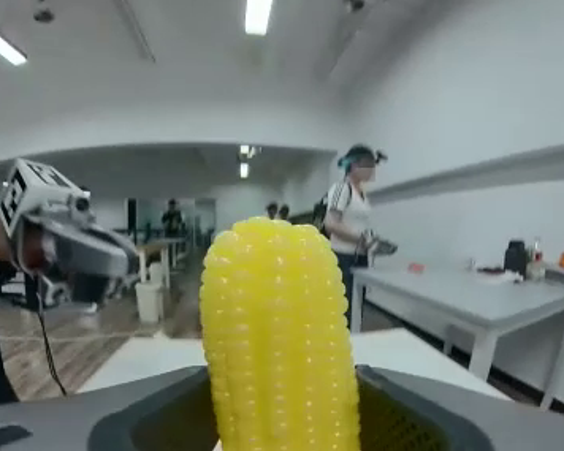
In the actual world, the spot at (x=163, y=48) is how far from the spot at (x=460, y=103)?
=> Around 3.49 m.
What's the camera depth reading for the corn cob?
=> 0.07 m from the camera.
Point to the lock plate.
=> I don't see the lock plate anywhere in the frame.
